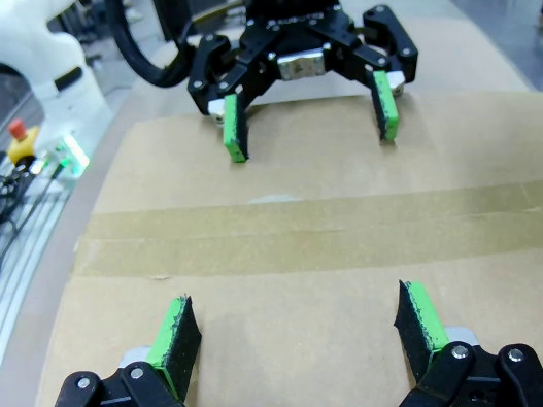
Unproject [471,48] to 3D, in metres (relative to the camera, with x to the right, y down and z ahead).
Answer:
(0.319, -0.251, 0.507)

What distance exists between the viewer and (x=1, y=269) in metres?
0.525

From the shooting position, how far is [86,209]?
0.381 m

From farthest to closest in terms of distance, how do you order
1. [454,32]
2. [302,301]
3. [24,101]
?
[24,101] → [454,32] → [302,301]

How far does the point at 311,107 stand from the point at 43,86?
49.9 centimetres

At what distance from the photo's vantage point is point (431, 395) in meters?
0.074

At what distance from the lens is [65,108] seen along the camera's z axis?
56.4 cm

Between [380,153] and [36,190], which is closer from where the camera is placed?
[380,153]

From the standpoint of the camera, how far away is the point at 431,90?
0.437 meters

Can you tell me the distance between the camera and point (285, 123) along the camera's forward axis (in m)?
0.248

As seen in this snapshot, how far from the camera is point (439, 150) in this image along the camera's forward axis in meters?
0.207

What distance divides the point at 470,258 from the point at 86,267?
195mm

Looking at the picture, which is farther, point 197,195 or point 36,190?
point 36,190

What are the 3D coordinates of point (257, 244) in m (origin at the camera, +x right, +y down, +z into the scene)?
(-0.007, 0.020, 0.182)

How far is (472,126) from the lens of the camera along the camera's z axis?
8.53 inches

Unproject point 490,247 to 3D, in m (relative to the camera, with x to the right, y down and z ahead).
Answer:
(0.103, 0.020, 0.155)

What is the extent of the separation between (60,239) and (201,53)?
0.841ft

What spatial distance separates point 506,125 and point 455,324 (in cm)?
15.4

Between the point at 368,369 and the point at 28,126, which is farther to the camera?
the point at 28,126

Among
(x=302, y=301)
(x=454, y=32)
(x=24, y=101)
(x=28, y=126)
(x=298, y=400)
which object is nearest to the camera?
(x=298, y=400)

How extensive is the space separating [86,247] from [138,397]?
13.4cm

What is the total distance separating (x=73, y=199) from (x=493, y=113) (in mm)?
426

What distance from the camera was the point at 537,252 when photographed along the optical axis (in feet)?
0.475
